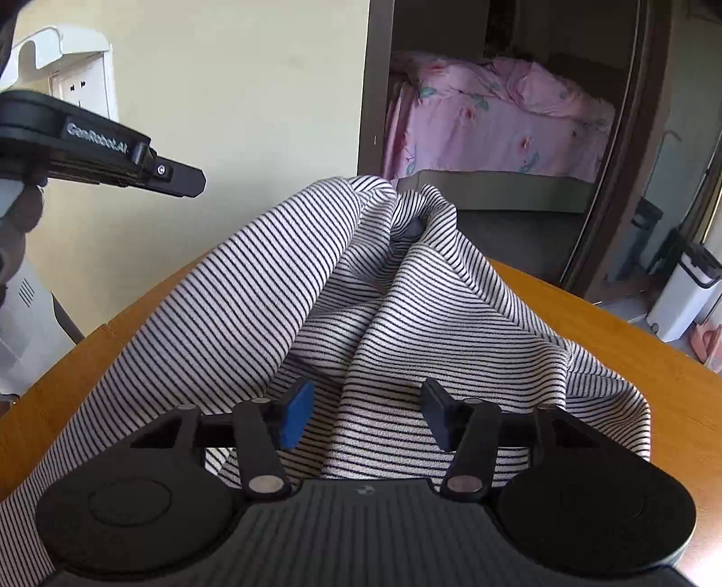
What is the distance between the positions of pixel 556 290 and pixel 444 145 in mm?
1022

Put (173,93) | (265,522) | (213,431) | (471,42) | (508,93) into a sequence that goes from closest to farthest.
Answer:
1. (265,522)
2. (213,431)
3. (173,93)
4. (508,93)
5. (471,42)

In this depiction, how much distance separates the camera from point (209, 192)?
36.5cm

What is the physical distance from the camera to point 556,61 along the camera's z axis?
2.01 m

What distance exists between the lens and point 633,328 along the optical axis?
22.7cm

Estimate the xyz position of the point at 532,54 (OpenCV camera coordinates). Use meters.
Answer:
(1.613, -2.465, 2.279)

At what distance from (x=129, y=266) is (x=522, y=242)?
4.512 feet

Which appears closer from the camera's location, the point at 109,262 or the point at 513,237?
the point at 109,262

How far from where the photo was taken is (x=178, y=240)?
0.39 m

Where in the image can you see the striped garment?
[361,294]

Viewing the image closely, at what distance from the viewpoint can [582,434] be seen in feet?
0.22

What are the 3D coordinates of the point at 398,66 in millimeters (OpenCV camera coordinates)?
(113, -883, 997)

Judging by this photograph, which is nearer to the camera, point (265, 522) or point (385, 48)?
point (265, 522)

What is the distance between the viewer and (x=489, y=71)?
39.81 inches

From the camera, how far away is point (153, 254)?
0.39 metres

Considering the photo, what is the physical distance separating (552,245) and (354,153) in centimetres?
126.2

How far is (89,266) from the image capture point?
0.36 meters

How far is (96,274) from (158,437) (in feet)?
1.51
